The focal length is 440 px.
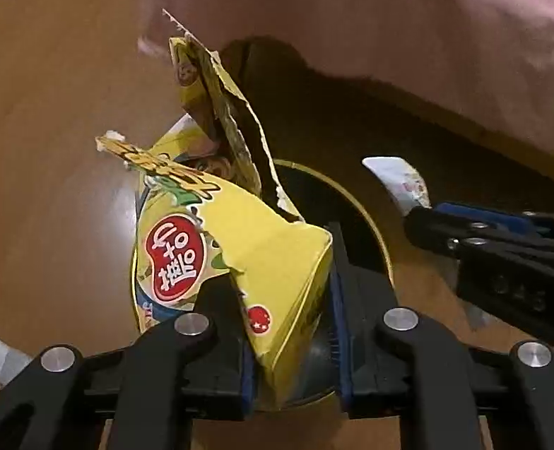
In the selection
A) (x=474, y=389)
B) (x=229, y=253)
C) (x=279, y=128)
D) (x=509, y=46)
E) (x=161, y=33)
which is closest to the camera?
(x=474, y=389)

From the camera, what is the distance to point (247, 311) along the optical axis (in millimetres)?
86

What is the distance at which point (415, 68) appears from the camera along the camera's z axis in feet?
1.371

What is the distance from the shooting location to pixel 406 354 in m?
0.074

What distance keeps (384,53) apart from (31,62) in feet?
2.006

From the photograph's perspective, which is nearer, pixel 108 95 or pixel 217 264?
pixel 217 264

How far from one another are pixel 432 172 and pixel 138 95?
20.65 inches

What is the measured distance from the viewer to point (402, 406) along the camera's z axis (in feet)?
0.227

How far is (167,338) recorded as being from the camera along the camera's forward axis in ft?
0.255

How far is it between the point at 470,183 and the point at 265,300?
751mm

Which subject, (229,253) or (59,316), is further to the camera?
(59,316)

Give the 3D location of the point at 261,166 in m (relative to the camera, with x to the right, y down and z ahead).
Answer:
(-0.005, -0.018, 0.130)

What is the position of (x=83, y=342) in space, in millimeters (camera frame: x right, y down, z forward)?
(-264, 173, 545)

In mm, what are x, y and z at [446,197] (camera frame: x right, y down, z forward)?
(298, -40, 725)

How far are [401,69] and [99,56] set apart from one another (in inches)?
20.98

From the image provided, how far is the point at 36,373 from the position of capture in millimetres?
64

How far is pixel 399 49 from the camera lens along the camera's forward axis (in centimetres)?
39.7

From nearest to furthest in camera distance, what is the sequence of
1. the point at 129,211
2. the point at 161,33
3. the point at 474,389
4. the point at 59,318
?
the point at 474,389
the point at 161,33
the point at 59,318
the point at 129,211

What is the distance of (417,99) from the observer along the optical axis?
0.529 m

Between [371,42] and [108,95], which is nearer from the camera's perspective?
[371,42]

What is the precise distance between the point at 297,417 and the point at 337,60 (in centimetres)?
47.3

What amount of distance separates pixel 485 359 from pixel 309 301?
38 mm

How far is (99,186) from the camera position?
614 mm
